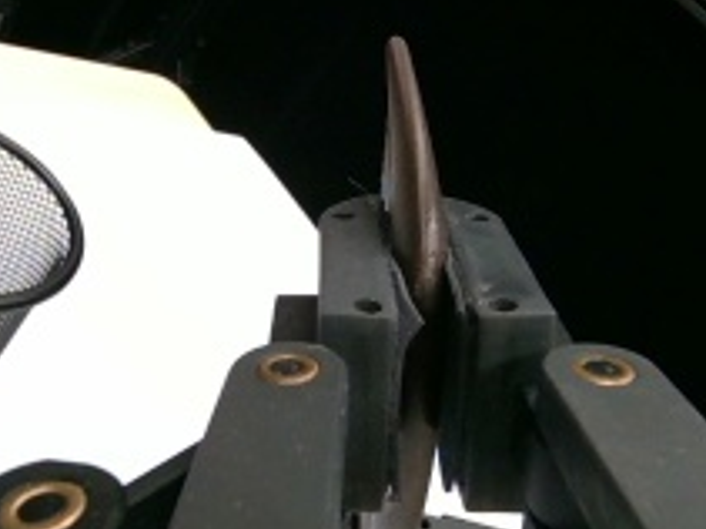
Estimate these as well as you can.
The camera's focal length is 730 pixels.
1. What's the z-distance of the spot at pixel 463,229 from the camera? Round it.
0.11 metres or so.
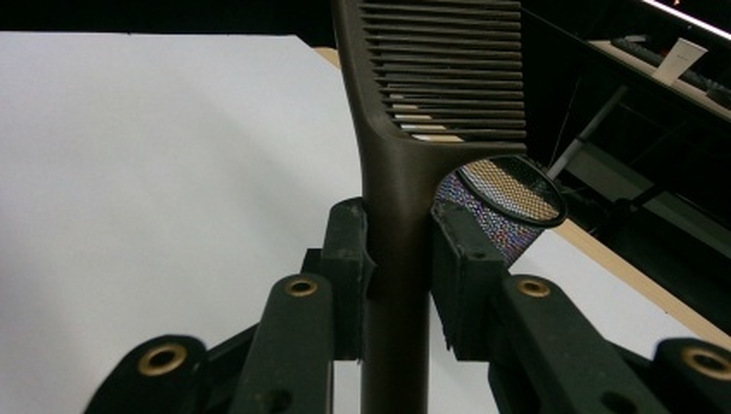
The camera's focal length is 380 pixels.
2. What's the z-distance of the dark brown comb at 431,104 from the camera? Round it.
0.08 metres or so.
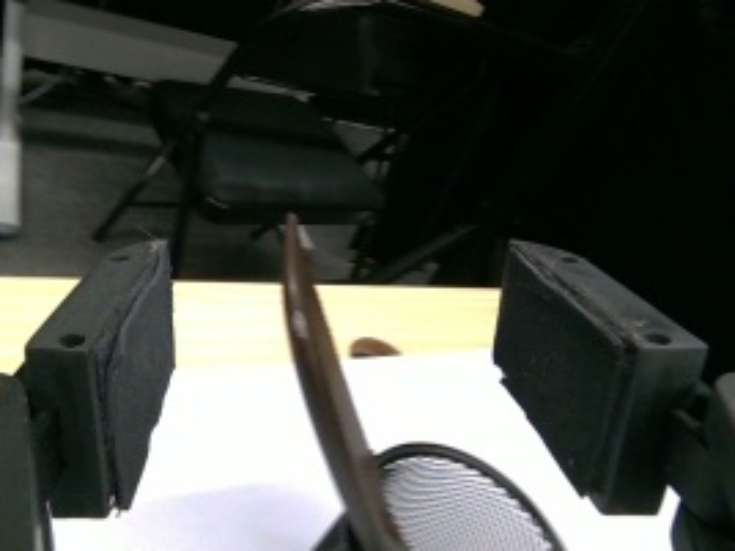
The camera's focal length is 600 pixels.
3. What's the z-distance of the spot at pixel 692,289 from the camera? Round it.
1.20 metres or so.
